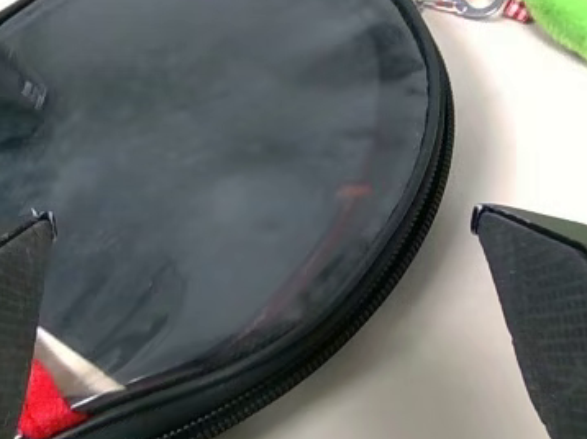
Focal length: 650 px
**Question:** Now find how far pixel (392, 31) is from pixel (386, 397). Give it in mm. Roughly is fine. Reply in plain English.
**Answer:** ~105 millimeters

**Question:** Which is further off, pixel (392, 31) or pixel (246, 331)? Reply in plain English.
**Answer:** Pixel (392, 31), it's more distant.

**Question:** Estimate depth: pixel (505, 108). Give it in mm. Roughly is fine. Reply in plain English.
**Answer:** 199 millimeters, roughly.

